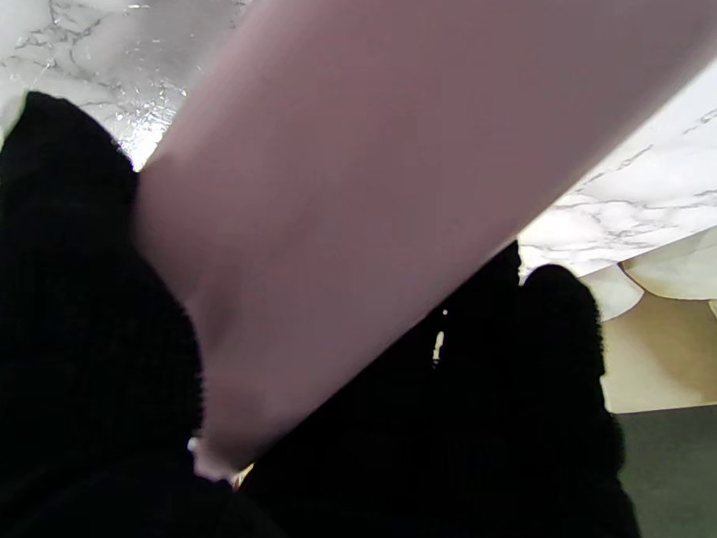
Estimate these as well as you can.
Give me the depth of the spot at pixel (492, 89). Measure in centimeters.

About 7.7 centimeters.

Need the farther of the spot at pixel (700, 135) and the spot at pixel (18, 51) from the camera.

The spot at pixel (700, 135).

If I drew a straight line from the spot at pixel (700, 135) to the spot at pixel (88, 81), how long would it be? Measure in centimeters.

About 33.0 centimeters.

Give the 3D distance separating the spot at pixel (18, 51) and the spot at pixel (492, 89). Measure in centimeters.

About 22.2 centimeters.

